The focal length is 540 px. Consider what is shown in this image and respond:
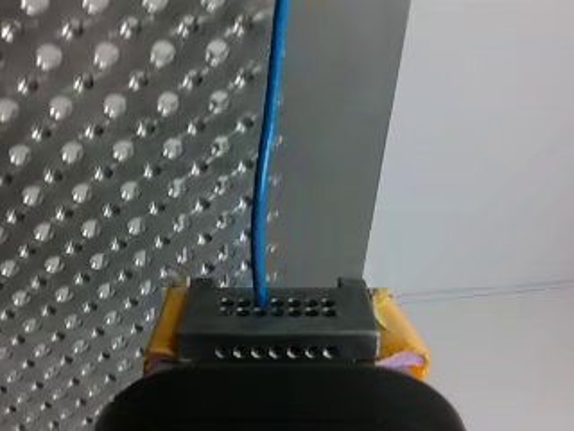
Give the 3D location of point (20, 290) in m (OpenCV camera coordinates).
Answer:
(-0.128, 0.036, 0.256)

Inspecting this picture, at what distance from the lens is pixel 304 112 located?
0.733 feet

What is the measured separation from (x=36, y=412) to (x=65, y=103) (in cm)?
20.4

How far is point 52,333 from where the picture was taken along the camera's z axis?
0.276 meters

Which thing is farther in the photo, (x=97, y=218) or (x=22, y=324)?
(x=22, y=324)

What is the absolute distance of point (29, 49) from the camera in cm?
19.1

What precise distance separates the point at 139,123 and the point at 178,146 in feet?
0.061

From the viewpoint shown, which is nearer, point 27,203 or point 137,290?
point 27,203

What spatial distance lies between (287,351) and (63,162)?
155mm

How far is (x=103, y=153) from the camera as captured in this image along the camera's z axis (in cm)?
22.0

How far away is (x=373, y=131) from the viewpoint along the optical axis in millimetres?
235

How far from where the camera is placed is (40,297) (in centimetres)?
26.0

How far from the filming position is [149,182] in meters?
0.232

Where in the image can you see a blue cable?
(266, 180)

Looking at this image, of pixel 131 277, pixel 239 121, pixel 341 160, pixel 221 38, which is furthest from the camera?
pixel 131 277

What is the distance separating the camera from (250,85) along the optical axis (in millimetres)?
212

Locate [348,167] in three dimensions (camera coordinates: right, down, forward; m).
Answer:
(0.028, -0.021, 0.244)

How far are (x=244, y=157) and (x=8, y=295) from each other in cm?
13.5
